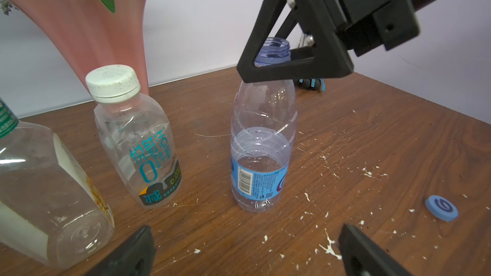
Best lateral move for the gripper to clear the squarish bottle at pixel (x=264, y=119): left.
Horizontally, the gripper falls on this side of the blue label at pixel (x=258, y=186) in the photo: left
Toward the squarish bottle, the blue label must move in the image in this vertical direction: up.
